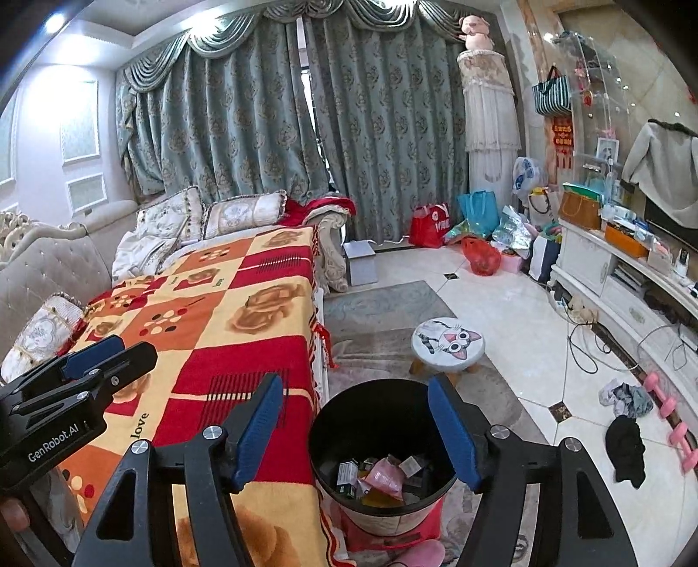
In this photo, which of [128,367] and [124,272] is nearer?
[128,367]

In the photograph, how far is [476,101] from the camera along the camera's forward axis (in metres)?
1.478

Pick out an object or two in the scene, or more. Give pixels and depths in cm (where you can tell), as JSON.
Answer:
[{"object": "white TV cabinet", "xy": [619, 279]}, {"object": "small cat-print stool", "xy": [446, 343], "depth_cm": 88.6}, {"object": "black trash bin", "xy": [344, 418], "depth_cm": 37.4}]

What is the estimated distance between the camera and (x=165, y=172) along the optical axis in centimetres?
163.2

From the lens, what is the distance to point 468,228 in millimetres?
1872

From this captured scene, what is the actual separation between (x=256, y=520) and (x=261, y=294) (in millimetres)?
513

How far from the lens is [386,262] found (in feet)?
6.392

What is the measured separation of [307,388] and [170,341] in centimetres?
36.6

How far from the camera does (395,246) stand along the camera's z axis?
223.2 centimetres

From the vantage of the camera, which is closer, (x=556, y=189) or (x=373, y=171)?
(x=556, y=189)

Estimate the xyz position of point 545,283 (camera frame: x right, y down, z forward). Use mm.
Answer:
(1290, -180, 1439)

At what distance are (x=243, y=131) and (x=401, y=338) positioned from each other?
6.057ft

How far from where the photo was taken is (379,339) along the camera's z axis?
47.46 inches

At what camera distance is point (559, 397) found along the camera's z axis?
760mm

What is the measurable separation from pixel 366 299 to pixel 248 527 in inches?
53.71

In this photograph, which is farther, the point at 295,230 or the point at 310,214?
the point at 310,214

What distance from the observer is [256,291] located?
0.660 m

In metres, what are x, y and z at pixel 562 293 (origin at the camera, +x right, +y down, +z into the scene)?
(1.269, -0.103, 1.245)
